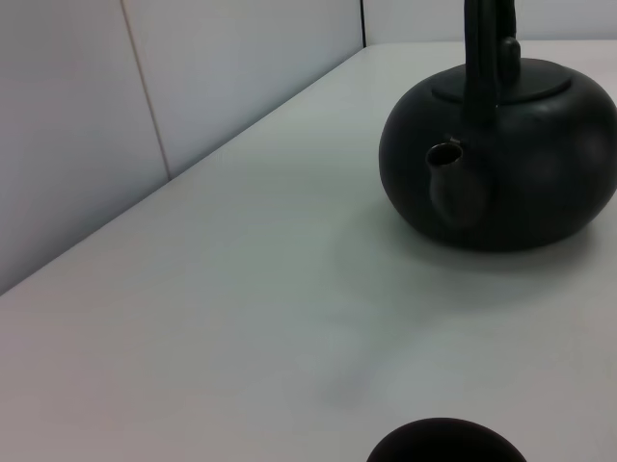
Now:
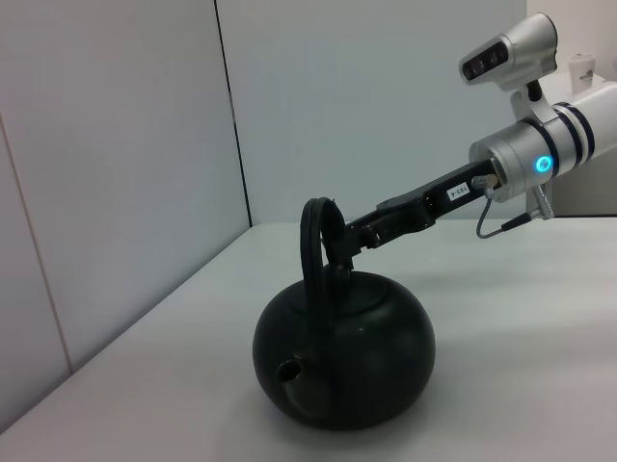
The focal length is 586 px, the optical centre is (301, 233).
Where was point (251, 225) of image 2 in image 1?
[365, 45]
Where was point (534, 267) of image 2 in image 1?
out of view
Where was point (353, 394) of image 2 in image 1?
[514, 202]
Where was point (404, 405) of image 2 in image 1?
[575, 225]
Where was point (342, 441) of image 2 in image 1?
[486, 262]
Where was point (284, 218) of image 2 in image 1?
[404, 37]
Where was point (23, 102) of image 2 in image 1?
out of view
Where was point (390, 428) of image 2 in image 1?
[550, 253]
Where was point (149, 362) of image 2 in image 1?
[253, 173]
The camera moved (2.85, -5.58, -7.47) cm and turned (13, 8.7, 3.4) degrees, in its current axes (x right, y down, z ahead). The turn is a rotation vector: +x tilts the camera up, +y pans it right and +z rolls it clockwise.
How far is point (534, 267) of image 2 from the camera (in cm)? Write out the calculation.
In image 1: out of view, so can't triangulate
Depth ≈ 63.2 cm
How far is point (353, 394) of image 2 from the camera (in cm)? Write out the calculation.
In image 1: (514, 202)
Lens distortion: small
Without the rotation = (514, 202) rotated by (-13, -8.7, -3.4) degrees = (421, 325)
Disparity in y = 325 - 394 = -69 px
Pixels from centre = 325 - 233 = 92 px
Depth = (focal length × move down - pixels from centre × move ahead) / disparity = (586 × (-5.58) - 92 × (-7.47)) / (-69) = (-3269.88 - (-687.24)) / (-69) = -2582.64 / (-69) = 37.4 cm
